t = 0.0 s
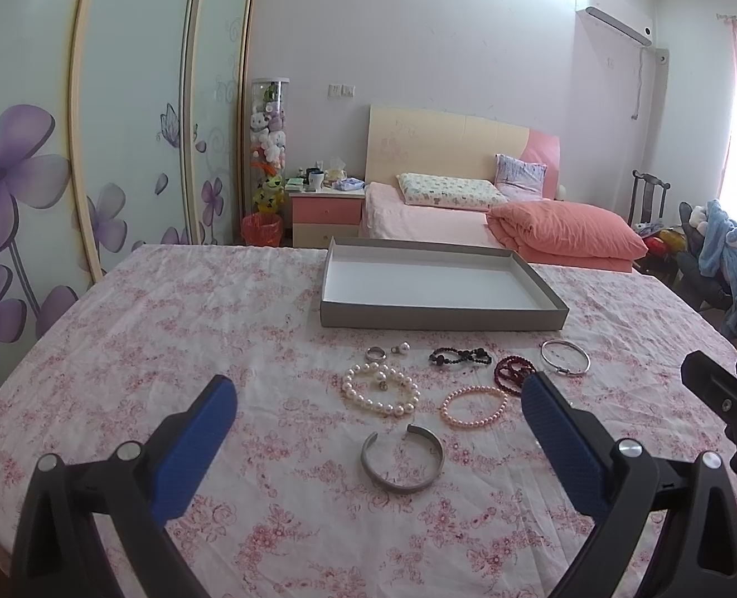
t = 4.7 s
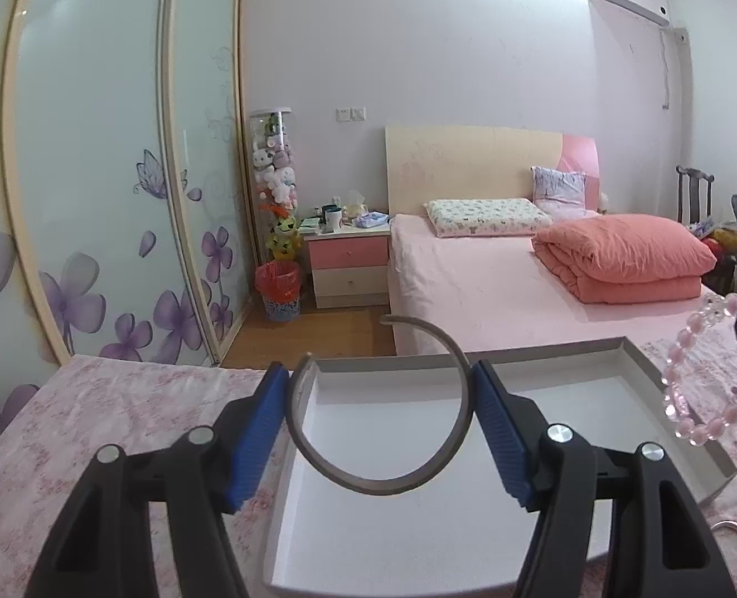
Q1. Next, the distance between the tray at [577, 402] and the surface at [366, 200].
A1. Roughly 77.7 inches.

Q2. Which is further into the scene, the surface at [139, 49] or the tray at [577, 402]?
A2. The surface at [139, 49].

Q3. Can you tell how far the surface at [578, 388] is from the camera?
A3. Roughly 11.0 inches.

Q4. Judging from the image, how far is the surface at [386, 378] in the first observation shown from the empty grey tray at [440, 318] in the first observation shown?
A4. Roughly 4.2 inches.

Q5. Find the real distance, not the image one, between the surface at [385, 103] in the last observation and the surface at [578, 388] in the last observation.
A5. Roughly 78.9 inches.

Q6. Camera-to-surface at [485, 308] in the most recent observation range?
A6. Roughly 41.3 inches.

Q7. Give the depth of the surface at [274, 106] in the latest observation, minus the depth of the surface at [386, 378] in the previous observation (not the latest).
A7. 58.3 inches.

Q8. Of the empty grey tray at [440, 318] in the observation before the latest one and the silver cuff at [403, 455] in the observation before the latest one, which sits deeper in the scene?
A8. The empty grey tray.

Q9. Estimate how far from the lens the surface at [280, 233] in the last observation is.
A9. Roughly 76.4 inches.

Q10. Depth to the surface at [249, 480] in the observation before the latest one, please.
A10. Roughly 8.8 inches.

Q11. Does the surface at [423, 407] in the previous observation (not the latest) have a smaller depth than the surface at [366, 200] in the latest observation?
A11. Yes.

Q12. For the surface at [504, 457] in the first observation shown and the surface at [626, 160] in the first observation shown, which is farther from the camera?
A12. The surface at [626, 160] in the first observation shown.

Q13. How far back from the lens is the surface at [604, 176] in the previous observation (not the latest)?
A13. Roughly 93.7 inches.

